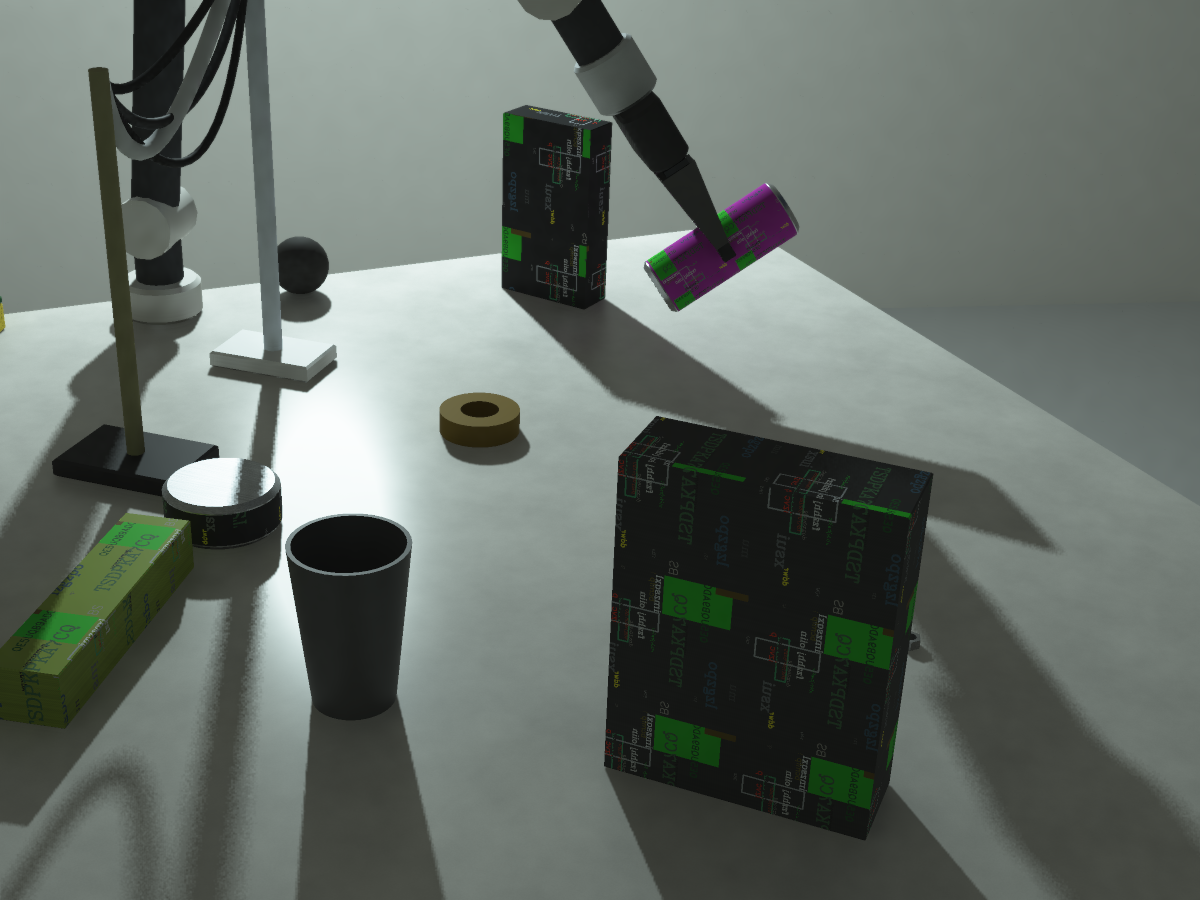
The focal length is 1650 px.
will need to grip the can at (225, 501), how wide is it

Best guess: 83mm.

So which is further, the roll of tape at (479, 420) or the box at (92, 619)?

The roll of tape lies farther out.

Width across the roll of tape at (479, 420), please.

Around 65mm, I'd say.

